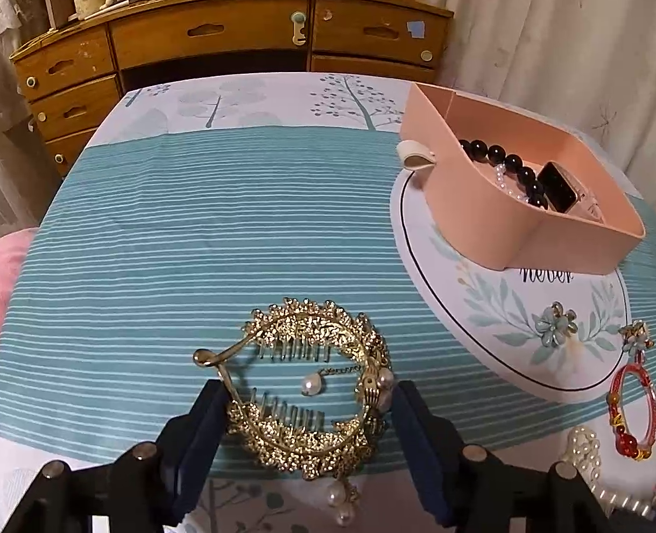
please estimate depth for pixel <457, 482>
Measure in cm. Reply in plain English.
Along the camera's viewing axis, pixel <457, 482> is 6.5 cm out.
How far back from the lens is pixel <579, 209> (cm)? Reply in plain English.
Looking through the camera, pixel <579, 209> is about 19.3 cm away.
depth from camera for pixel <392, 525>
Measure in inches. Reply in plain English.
From where the picture was taken, pixel <392, 525> is about 3.6 in away.
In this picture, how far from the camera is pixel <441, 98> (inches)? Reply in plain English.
Pixel <441, 98> sits 8.5 in from the camera.
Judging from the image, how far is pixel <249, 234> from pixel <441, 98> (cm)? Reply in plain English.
A string stretched from pixel <249, 234> to pixel <441, 98> would measure 17.4 cm.
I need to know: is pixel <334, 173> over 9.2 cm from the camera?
yes
